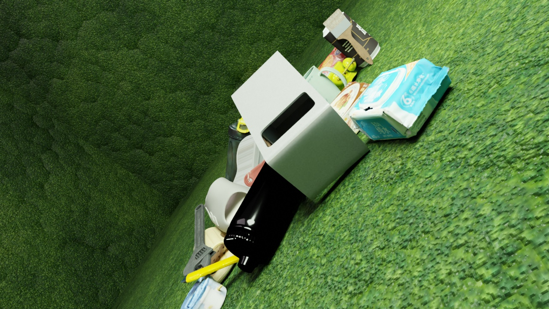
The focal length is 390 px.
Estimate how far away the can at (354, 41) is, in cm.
93.2
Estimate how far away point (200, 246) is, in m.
0.837
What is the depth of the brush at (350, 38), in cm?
87.5
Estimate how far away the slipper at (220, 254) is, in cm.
88.7
